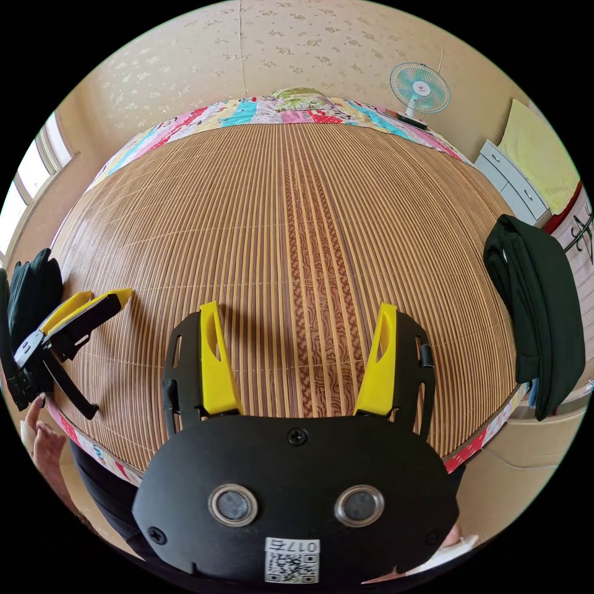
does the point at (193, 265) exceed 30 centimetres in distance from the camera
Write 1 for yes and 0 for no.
0
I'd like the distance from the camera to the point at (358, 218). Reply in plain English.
Its depth is about 24 centimetres.
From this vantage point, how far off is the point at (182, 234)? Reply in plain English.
Maybe 22 centimetres.
